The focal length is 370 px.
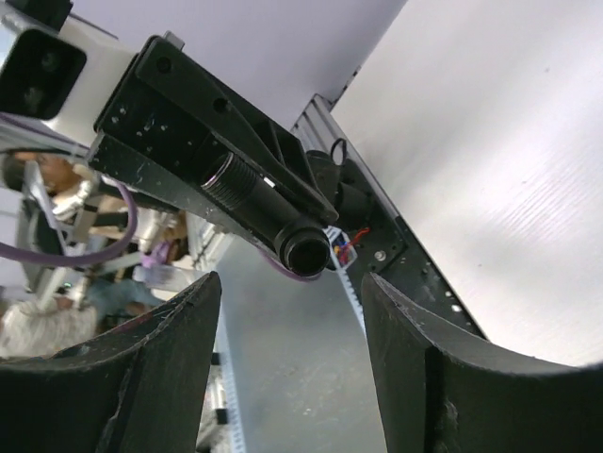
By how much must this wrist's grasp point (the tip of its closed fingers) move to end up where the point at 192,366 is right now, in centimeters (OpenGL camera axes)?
(-2.8, -1.9, 4.3)

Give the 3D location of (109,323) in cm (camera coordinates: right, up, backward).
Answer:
(-148.2, -72.3, -283.3)

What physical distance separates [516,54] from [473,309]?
284mm

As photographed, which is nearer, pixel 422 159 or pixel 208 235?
pixel 422 159

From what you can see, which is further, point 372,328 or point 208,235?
point 208,235

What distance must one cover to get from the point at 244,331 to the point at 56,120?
602 mm

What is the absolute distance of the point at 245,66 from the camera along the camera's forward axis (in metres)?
0.660

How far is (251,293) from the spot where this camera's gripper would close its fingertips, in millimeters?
614

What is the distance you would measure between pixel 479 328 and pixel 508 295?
44 millimetres

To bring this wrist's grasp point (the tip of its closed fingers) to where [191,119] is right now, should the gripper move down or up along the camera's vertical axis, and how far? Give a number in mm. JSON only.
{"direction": "up", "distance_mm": 76}

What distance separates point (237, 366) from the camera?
0.717 metres

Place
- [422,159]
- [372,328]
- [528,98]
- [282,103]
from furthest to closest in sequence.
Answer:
[282,103] > [422,159] > [528,98] > [372,328]

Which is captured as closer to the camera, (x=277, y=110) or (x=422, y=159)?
(x=422, y=159)

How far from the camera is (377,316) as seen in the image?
121 millimetres

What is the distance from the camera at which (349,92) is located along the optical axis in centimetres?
64.5

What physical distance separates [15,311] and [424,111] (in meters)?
2.707

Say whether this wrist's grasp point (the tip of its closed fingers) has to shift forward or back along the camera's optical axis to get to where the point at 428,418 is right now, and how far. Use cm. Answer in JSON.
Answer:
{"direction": "back", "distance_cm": 7.3}

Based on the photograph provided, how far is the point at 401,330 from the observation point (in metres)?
0.093

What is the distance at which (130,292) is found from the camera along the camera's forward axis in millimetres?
2893

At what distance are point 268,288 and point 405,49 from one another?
46.2 cm

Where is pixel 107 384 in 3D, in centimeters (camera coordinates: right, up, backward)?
(-3.1, -2.5, -5.8)

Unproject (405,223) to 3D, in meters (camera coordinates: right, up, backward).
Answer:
(0.135, 0.008, -0.478)

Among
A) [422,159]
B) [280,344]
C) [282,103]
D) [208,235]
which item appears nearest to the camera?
[422,159]

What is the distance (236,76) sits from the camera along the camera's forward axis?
2.195 ft

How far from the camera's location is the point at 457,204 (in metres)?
0.423

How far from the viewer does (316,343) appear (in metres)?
0.553

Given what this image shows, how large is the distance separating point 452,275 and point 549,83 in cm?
21.8
